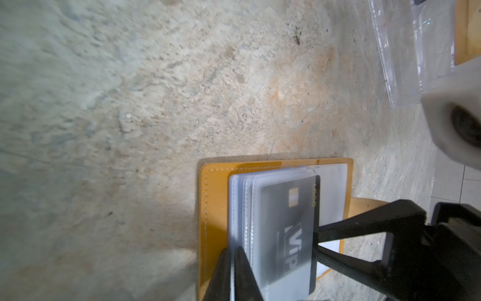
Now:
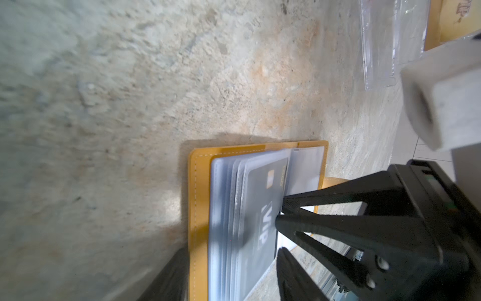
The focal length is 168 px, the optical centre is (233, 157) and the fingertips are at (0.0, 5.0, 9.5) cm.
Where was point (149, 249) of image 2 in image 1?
[168, 268]
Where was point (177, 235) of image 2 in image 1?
[195, 255]
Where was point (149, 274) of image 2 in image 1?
[168, 293]
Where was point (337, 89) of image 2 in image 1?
[358, 109]
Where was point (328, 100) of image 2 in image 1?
[349, 119]
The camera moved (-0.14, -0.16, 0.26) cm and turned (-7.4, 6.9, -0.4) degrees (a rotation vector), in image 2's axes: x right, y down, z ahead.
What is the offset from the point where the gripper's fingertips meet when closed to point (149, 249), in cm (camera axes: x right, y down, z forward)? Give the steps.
Match in image 1: (168, 268)
Lens distortion: small
With the camera's turn undone = (168, 268) rotated by (7.4, -6.9, 0.4) degrees = (149, 244)
Parallax in y = 244 - 249 = -5 px, too small to triangulate
Depth by eye ~ 7.8 cm
Right of the camera ~ -3.9 cm
Down from the camera ~ 4.0 cm
Offset = (right, down, depth) - fingertips = (-3.9, 4.0, 7.8) - (0.0, 5.0, 9.5) = (-3.9, -1.0, -1.7) cm
If I closed now, would that point be between the fingertips? maybe
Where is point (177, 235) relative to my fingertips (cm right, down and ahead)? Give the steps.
Match in image 1: (195, 255)
Lens distortion: small
With the camera's turn undone = (195, 255) rotated by (7.4, -6.9, 0.4) degrees = (176, 230)
Parallax in y = 230 - 235 = -5 px, too small to triangulate
Depth by eye ~ 8.6 cm
Right of the camera ~ -2.9 cm
Down from the camera ~ 3.7 cm
Offset = (right, down, depth) - fingertips = (-2.9, 3.7, 8.6) - (0.0, 5.0, 9.5) = (-2.9, -1.3, -0.9) cm
If I closed now, would that point be between the fingertips? maybe
